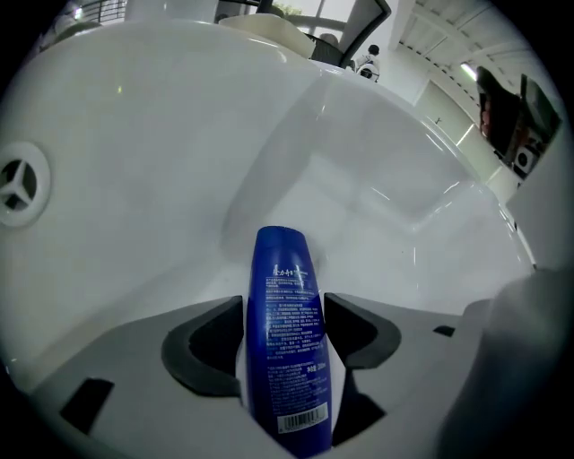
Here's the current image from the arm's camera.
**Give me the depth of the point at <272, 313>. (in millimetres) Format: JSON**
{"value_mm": 67}

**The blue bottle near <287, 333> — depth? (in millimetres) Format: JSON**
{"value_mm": 62}

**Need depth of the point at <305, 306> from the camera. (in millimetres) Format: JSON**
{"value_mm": 73}

